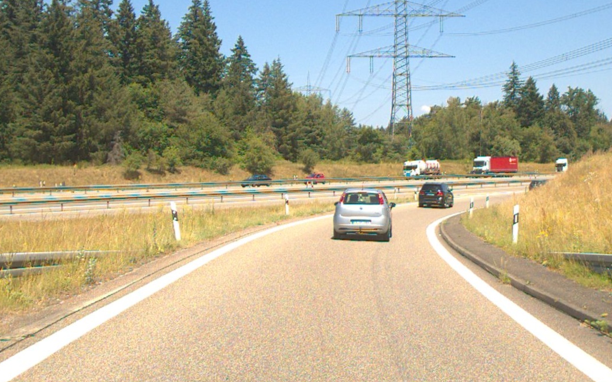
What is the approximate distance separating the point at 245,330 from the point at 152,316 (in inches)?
61.7

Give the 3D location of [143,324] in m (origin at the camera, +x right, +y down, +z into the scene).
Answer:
(-1.80, 1.41, 10.54)

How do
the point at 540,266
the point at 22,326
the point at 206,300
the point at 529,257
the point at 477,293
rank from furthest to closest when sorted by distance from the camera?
the point at 529,257 → the point at 540,266 → the point at 477,293 → the point at 206,300 → the point at 22,326

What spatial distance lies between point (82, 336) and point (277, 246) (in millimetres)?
14113

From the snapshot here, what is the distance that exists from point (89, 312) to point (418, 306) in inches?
168

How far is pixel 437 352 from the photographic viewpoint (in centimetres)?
911

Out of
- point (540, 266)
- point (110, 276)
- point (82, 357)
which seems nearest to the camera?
point (82, 357)

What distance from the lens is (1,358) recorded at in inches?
332

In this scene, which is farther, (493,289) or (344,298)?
(493,289)

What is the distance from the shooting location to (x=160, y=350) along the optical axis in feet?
29.4

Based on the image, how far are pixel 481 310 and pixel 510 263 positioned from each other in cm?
638

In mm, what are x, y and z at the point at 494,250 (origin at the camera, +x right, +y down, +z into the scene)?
(4458, 1336, 22198)

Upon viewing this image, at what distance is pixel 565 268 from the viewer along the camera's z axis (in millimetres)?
16337

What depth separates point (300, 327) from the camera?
10.6 metres

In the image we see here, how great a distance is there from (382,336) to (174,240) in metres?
13.4

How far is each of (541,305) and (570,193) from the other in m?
22.8

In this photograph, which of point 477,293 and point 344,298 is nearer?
point 344,298

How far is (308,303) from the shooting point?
12741mm

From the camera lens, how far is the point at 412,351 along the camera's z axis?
906 centimetres

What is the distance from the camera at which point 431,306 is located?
12.6 m

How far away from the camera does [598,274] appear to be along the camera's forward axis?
47.5ft

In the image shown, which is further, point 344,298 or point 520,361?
point 344,298

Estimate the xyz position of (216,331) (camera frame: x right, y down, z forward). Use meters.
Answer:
(-0.95, 1.43, 10.14)
